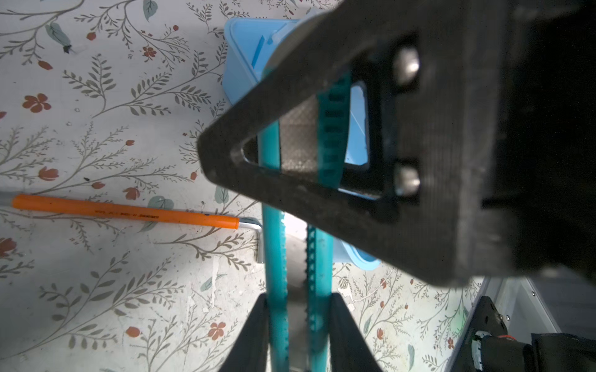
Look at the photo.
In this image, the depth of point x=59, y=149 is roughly 17.4 cm.
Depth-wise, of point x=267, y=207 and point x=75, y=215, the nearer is point x=267, y=207.
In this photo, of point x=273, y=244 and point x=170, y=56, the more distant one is point x=170, y=56.
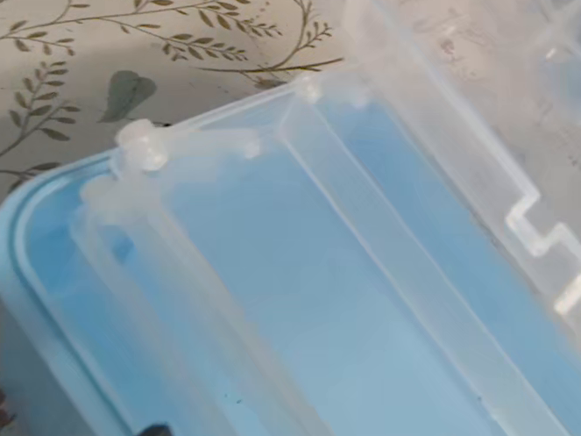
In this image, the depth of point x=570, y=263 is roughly 10.7 cm.
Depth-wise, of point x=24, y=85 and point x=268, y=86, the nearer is point x=24, y=85.
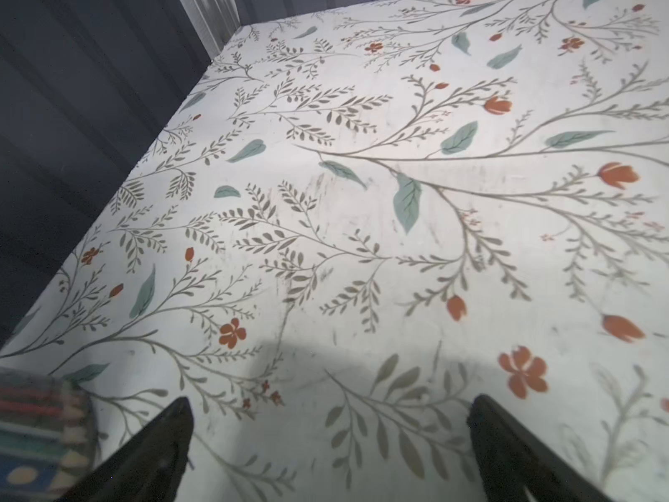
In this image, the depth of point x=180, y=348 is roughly 14.5 cm.
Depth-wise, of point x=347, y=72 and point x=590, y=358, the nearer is point x=590, y=358.
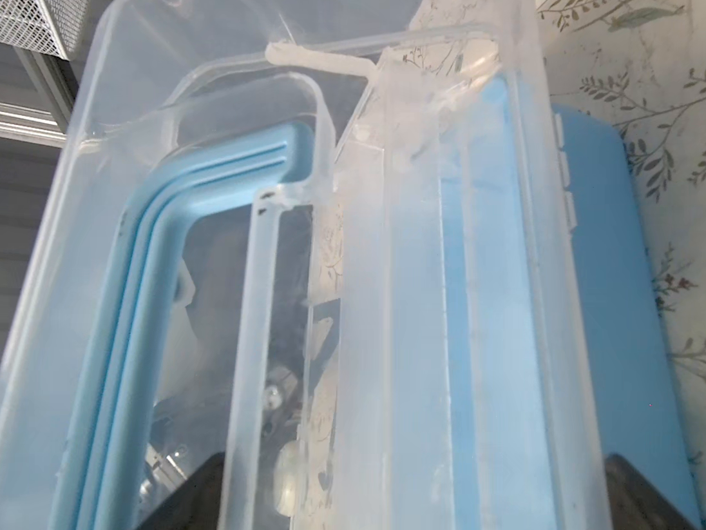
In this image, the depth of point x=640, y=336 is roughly 16.0 cm.
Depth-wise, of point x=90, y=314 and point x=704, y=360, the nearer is point x=90, y=314.
